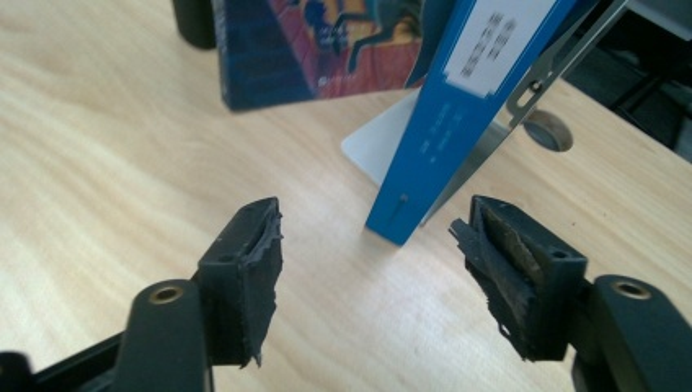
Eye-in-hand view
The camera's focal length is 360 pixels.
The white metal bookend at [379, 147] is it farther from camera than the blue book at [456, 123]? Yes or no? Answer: yes
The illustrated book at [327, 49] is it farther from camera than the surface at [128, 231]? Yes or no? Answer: yes
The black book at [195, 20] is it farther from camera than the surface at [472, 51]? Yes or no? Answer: yes
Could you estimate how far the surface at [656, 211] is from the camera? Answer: around 11.4 in
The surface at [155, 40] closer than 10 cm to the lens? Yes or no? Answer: no
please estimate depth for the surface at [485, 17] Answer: around 4.1 in
